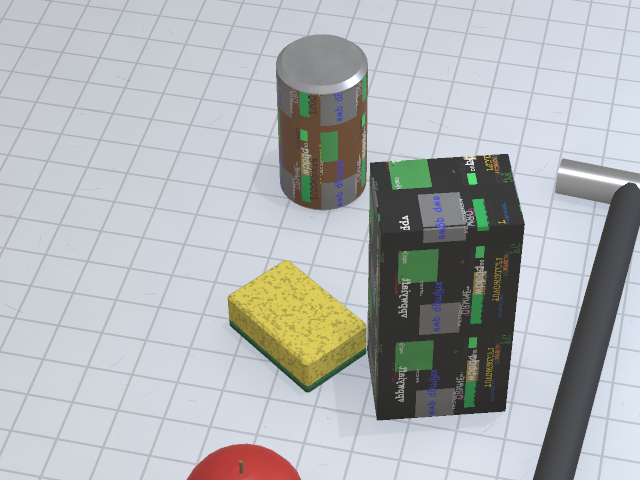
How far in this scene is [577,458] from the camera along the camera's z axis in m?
1.128

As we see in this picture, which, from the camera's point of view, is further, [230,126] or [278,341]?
[230,126]

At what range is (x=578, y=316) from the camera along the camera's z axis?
123.8 cm

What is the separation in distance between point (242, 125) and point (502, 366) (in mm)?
348

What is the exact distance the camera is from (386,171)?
3.555ft

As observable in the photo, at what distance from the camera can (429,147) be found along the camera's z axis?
1.365 metres

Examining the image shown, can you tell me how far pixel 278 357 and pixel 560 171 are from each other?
10.65 inches

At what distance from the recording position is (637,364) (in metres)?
1.206

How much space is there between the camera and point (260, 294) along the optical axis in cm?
121.3

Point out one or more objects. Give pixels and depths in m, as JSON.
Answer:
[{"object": "sponge", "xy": [297, 325], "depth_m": 1.192}]

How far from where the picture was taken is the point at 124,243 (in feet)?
4.243

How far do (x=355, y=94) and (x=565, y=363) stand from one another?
9.49 inches

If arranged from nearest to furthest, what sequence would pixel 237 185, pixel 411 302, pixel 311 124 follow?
pixel 411 302 → pixel 311 124 → pixel 237 185

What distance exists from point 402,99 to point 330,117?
0.172 metres

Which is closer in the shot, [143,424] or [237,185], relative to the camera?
[143,424]

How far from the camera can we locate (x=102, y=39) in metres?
1.463

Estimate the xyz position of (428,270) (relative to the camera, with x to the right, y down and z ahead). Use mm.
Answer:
(66, 19, 1073)

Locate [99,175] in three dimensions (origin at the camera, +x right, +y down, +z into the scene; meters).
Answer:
(-0.170, -0.050, 1.346)
